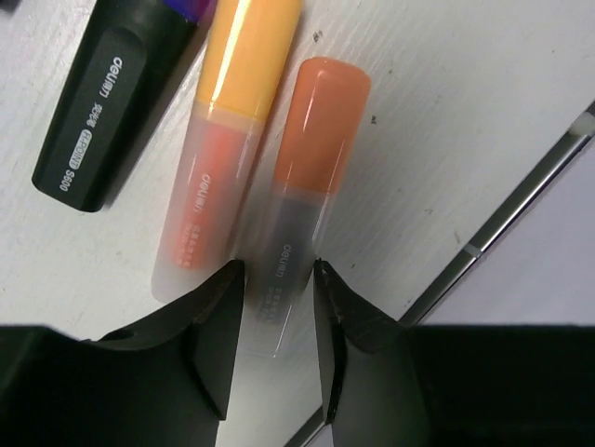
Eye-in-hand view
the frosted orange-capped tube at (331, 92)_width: 2.3 cm
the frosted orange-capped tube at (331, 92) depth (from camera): 11.5 cm
